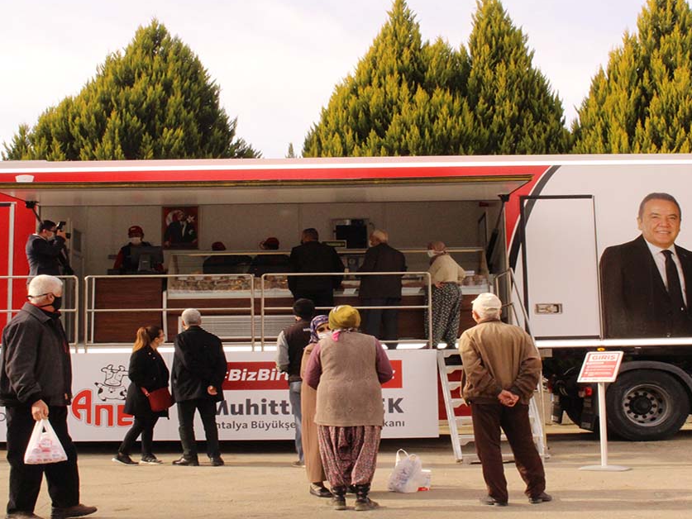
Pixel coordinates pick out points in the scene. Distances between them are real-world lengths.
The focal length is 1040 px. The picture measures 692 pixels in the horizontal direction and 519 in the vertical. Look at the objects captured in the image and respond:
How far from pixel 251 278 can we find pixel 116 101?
1496 cm

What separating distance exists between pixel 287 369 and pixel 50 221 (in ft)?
12.2

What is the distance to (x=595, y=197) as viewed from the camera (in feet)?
41.5

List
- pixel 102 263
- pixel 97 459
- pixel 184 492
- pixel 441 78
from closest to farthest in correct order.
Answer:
pixel 184 492 < pixel 97 459 < pixel 102 263 < pixel 441 78

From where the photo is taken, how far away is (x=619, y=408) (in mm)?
12525

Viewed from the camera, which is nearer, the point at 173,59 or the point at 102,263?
the point at 102,263

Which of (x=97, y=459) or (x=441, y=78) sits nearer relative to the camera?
(x=97, y=459)

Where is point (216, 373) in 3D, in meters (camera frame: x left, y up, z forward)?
(1.33, -1.17, 10.73)

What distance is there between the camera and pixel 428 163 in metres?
12.7

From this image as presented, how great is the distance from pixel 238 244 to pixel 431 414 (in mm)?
4065

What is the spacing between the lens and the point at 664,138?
22.8 metres

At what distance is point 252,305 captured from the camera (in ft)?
38.9

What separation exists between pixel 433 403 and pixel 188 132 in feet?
51.6

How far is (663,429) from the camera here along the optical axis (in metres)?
12.6

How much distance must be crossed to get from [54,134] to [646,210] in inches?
657

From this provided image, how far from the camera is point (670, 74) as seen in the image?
77.1ft

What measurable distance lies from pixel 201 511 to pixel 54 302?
1883mm

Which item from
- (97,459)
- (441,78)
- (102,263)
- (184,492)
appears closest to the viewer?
(184,492)

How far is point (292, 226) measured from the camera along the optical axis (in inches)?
564

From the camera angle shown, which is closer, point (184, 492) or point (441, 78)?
point (184, 492)

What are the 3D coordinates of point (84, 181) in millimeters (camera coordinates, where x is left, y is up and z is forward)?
(3149, 942, 12612)

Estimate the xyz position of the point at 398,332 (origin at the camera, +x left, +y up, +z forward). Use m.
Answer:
(-0.63, -0.89, 12.61)

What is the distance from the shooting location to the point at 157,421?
1174 cm
